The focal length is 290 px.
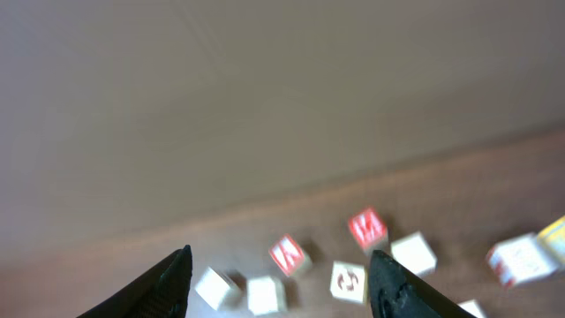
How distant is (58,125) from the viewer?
0.249 meters

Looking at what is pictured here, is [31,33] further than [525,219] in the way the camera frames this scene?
No

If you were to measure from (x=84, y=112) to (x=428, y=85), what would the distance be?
295 millimetres

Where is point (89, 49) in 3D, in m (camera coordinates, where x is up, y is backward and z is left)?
(0.074, -0.191, 0.128)

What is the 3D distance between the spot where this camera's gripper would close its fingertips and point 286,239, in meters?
0.235

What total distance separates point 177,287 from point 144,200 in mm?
330

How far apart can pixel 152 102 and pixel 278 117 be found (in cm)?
10.9

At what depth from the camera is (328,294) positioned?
1.003ft

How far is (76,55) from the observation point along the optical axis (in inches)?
7.65

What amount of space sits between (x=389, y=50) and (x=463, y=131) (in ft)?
0.527

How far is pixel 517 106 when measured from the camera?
282mm

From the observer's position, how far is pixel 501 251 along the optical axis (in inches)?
9.61

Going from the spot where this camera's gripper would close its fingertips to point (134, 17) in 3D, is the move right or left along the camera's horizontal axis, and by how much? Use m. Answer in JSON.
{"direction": "left", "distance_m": 0.090}

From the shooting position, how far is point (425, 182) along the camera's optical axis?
1.068ft

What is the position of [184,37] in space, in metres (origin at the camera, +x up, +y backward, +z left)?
(0.081, -0.191, 0.064)

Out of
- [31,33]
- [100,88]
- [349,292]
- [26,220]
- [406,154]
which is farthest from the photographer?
[26,220]

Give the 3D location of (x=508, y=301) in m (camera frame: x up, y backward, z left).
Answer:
(-0.126, -0.249, -0.201)

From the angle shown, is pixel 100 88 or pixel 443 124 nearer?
pixel 100 88

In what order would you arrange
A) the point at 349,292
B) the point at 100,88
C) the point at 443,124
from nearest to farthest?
the point at 100,88, the point at 349,292, the point at 443,124

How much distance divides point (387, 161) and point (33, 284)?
0.608m

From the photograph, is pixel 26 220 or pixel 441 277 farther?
pixel 26 220

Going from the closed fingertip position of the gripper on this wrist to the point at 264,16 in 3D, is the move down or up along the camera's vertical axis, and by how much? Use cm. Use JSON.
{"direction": "up", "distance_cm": 12.6}

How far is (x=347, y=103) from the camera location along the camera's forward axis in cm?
25.8

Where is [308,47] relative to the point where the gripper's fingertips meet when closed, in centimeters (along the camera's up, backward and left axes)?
(11.5, -11.1, -2.1)

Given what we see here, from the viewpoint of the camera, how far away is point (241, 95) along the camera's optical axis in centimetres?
23.9

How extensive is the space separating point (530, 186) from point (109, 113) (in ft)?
1.331

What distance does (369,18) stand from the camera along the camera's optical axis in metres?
0.191
